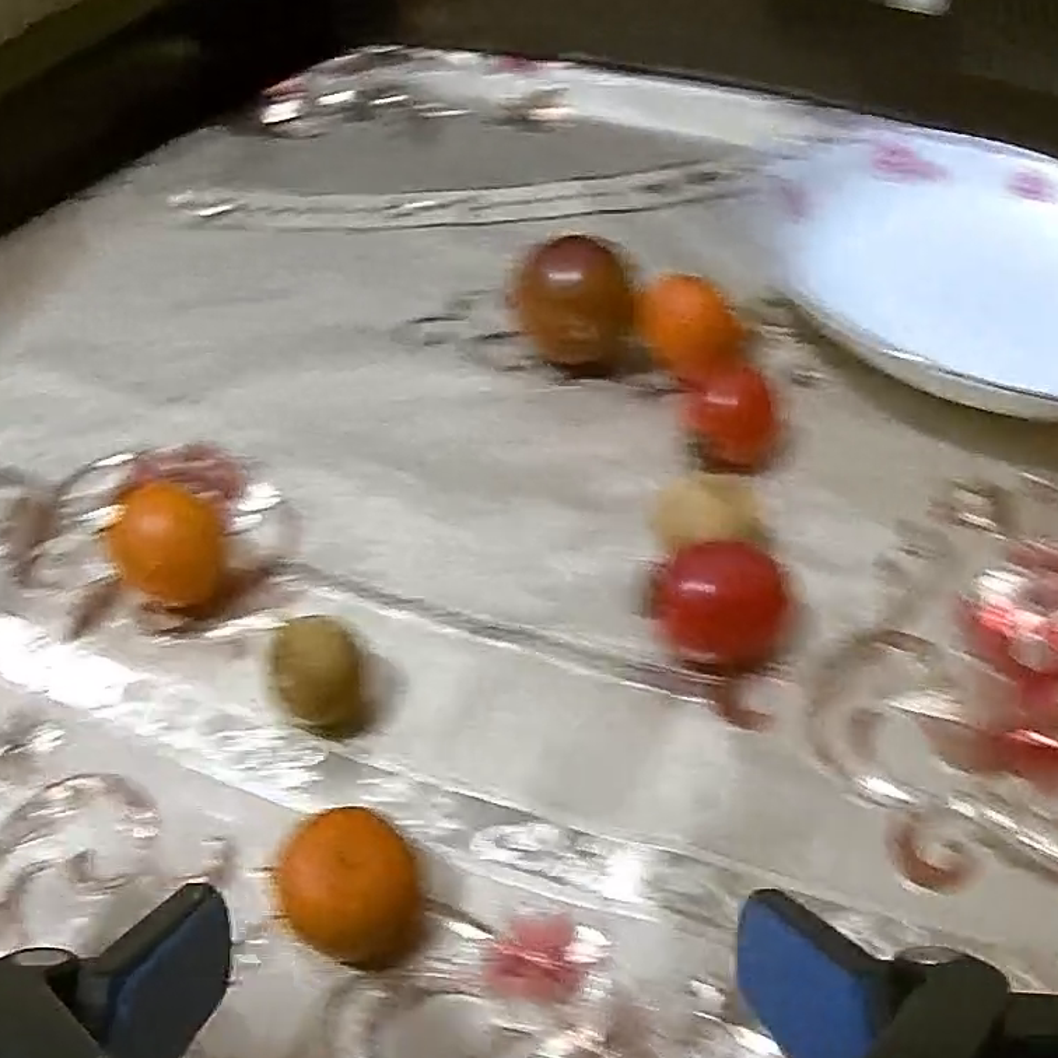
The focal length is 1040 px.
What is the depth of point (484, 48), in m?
0.465
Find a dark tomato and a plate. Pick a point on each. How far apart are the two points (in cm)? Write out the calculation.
Dark tomato: at (720, 598), depth ≈ 23.7 cm
Plate: at (992, 276), depth ≈ 34.0 cm
Gap in the image plane ≈ 18.7 cm
Depth gap = 34.0 - 23.7 = 10.3 cm
Straight-line distance = sqrt(gap in the image plane^2 + depth gap^2) = sqrt(18.7^2 + 10.3^2) = 21.3 cm
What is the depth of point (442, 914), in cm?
21.5
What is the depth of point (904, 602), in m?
0.259
